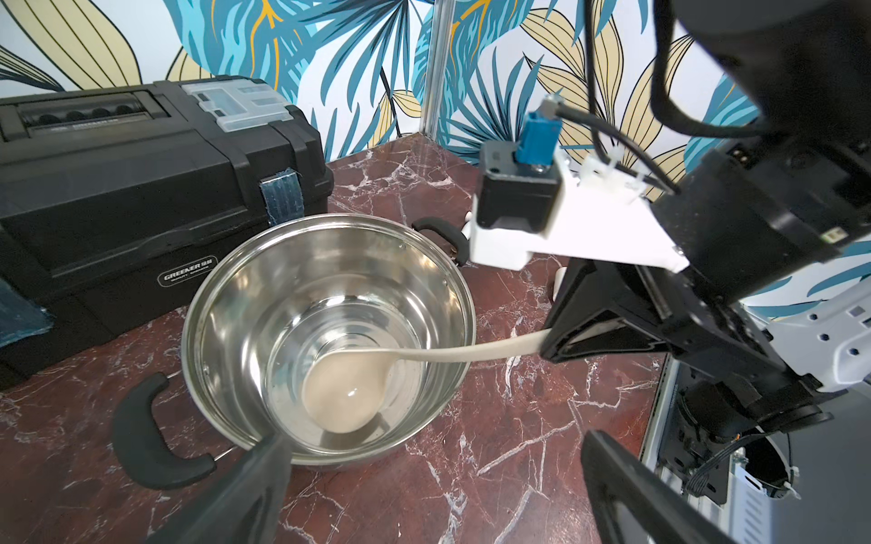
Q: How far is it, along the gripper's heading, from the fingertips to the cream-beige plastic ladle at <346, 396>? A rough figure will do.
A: 156 millimeters.
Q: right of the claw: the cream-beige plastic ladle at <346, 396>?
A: No.
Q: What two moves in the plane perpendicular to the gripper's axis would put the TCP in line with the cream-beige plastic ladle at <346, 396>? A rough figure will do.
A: 88 millimeters to the left, 155 millimeters down.
